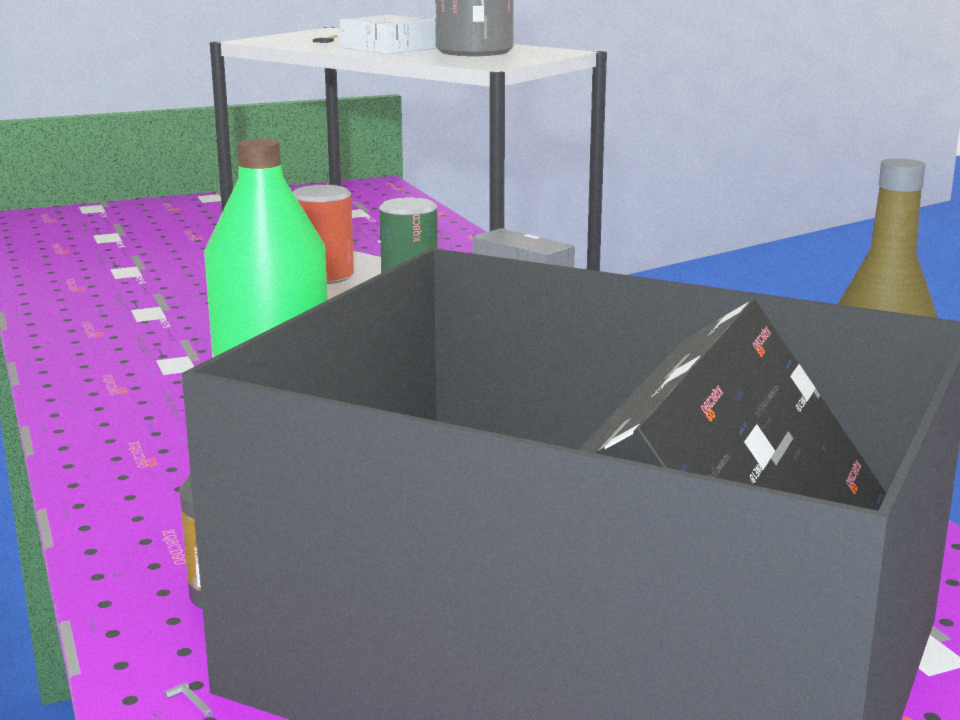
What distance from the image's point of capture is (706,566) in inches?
25.00

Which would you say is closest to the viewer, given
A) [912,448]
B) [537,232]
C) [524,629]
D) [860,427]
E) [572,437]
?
[912,448]

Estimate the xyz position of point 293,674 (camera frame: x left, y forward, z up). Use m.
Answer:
(0.114, 0.791, -0.192)

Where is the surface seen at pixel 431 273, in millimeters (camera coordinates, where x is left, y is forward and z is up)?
(37, 1001, 67)

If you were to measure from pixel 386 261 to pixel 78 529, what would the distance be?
556 mm

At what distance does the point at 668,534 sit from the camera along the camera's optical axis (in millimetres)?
639

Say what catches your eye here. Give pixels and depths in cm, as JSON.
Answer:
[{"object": "box", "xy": [387, 34], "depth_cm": 140.7}]

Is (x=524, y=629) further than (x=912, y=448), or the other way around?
(x=524, y=629)

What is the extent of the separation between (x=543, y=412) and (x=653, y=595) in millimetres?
356

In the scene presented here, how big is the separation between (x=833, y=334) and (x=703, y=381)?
18.4 cm

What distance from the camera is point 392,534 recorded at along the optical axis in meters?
0.720

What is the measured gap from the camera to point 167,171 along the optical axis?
6.876 feet

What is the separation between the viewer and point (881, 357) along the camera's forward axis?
86.5cm

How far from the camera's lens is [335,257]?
1594mm

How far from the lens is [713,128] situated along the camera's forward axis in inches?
190.67

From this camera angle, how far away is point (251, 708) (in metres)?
0.816

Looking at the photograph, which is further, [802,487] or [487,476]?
[802,487]

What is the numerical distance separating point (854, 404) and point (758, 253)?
4.278 m
